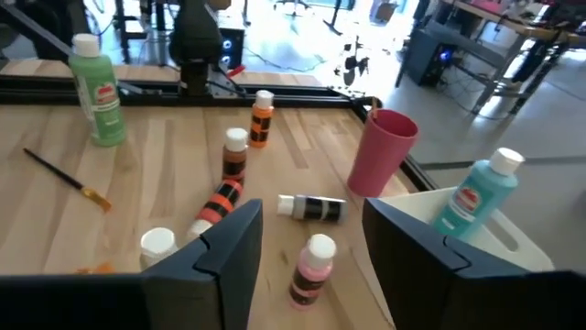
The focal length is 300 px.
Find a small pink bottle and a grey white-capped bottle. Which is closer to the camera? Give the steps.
Small pink bottle: at (312, 273), depth ≈ 28.5 cm
Grey white-capped bottle: at (306, 207), depth ≈ 40.9 cm
Depths: 28.5 < 40.9
Closer: small pink bottle
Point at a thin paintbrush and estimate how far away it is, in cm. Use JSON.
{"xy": [88, 192], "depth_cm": 39.2}
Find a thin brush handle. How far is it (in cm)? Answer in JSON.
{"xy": [66, 178], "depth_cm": 40.2}
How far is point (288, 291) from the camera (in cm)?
34.2
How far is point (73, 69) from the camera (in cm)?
39.0
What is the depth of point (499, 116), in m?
3.033
